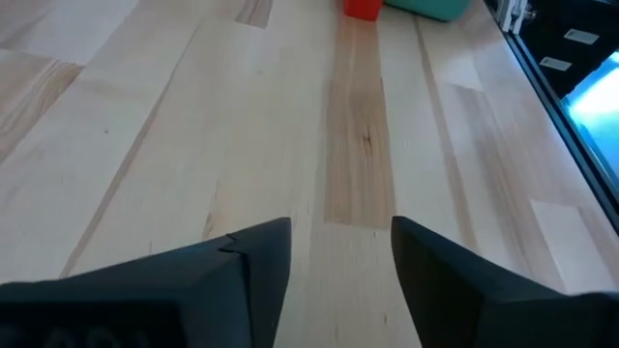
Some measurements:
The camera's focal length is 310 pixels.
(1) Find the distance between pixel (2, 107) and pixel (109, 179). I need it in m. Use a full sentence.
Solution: Between pixel (2, 107) and pixel (109, 179), the distance is 0.067 meters.
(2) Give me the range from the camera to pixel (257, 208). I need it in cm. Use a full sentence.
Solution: The estimated depth of pixel (257, 208) from the camera is 14.4 centimeters.
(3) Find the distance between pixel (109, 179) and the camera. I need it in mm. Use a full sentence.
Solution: From the lens, pixel (109, 179) is about 137 millimeters away.
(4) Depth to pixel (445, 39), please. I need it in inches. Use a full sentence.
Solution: Pixel (445, 39) appears at a camera distance of 11.2 inches.
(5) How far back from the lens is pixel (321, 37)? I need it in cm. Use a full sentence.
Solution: From the viewpoint of this photo, pixel (321, 37) is 24.2 centimeters away.
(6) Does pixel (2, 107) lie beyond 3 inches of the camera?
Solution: yes
